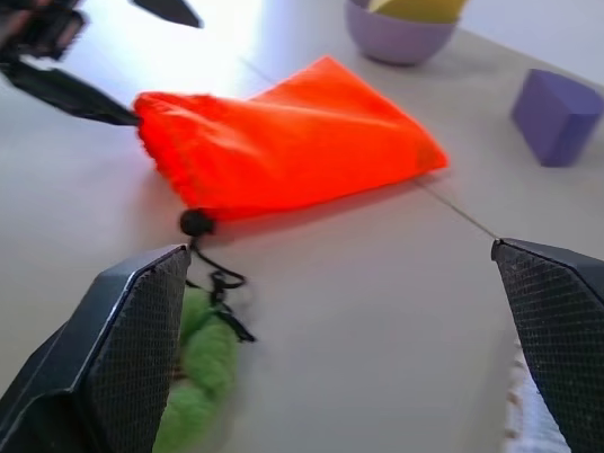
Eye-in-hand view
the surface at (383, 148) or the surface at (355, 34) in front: surface at (383, 148)
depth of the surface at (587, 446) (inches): 2.7
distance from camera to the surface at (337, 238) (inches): 10.6
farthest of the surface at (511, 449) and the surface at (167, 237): surface at (167, 237)
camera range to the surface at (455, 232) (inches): 11.3
